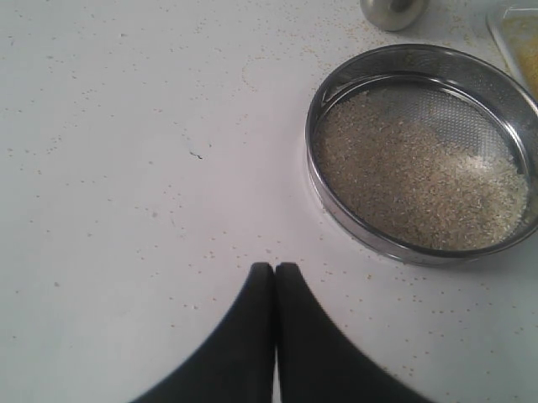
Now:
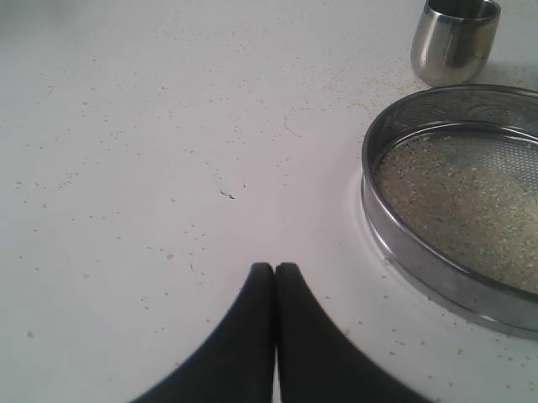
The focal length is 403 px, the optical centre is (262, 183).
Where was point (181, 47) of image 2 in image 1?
out of view
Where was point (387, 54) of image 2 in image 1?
out of view
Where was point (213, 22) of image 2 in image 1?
out of view
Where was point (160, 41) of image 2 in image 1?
out of view
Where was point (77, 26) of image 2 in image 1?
out of view
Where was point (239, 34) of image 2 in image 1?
out of view
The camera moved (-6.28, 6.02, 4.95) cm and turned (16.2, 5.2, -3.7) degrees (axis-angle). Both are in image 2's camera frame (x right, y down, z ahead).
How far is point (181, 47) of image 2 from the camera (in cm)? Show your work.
Match in image 1: out of view, so can't triangulate
Depth by eye ≈ 42.2 cm
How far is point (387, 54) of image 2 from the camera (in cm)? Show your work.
Match in image 1: out of view, so can't triangulate
Depth by eye ≈ 39.4 cm
